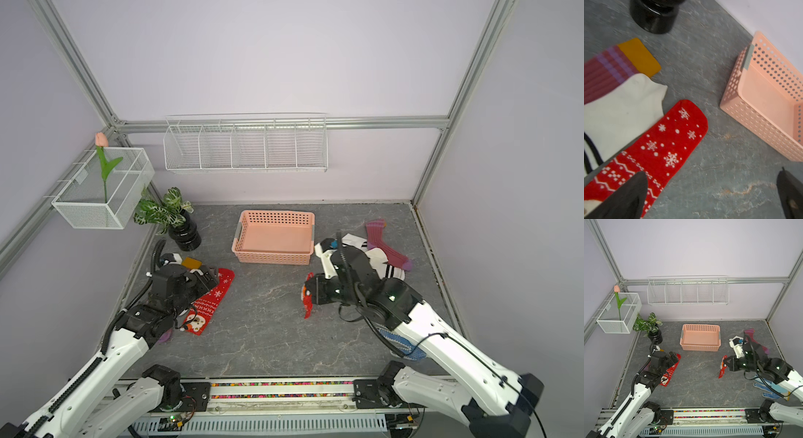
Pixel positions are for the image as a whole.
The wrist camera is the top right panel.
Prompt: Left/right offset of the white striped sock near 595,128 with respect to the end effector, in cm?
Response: Left by 16.2 cm.

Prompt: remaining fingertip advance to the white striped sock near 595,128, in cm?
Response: Roughly 9.7 cm.

